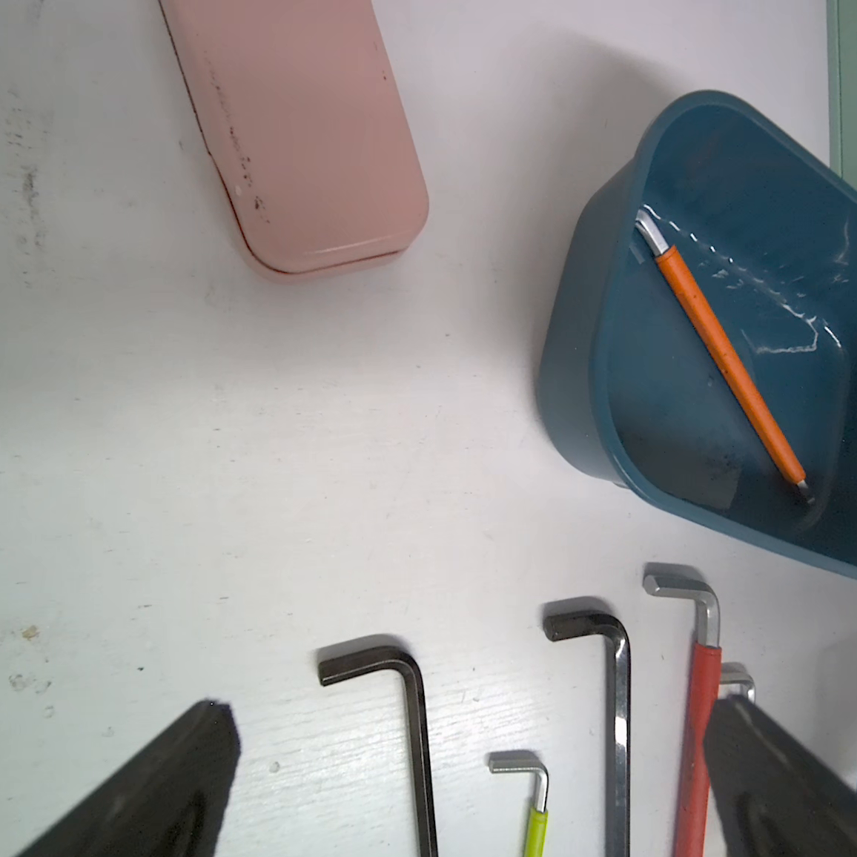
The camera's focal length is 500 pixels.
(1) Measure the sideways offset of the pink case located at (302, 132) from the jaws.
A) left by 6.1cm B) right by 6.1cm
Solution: A) left by 6.1cm
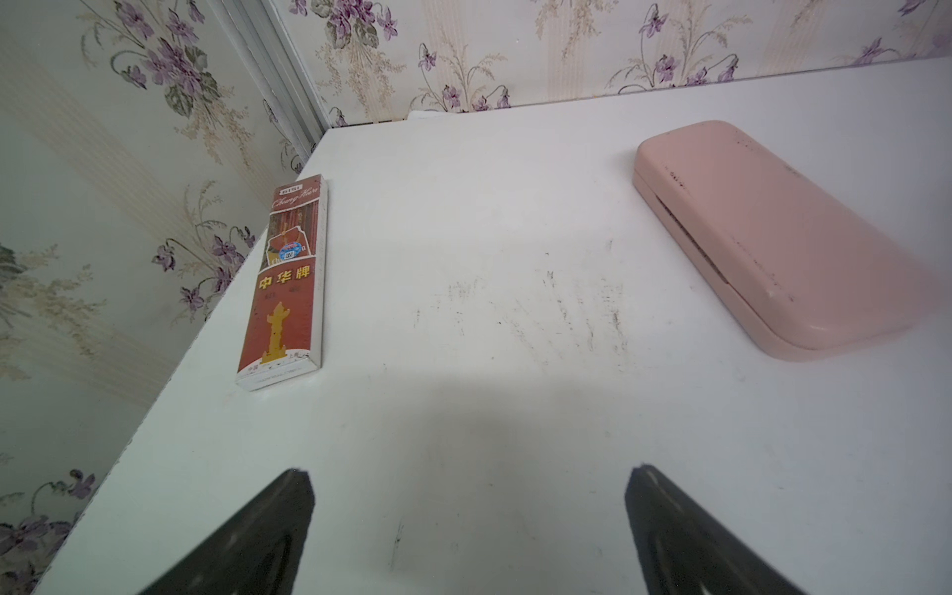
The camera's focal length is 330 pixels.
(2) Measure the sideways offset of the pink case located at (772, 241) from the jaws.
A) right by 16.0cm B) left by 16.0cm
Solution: A) right by 16.0cm
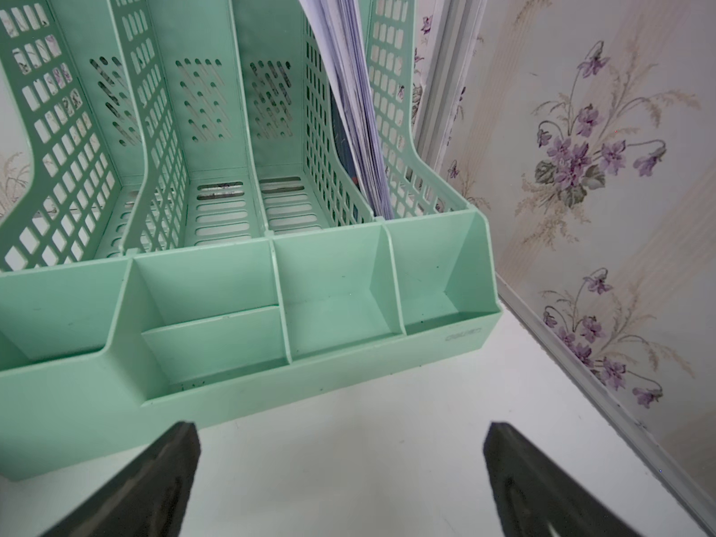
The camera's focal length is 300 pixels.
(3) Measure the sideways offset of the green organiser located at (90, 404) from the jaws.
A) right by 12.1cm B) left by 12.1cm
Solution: B) left by 12.1cm
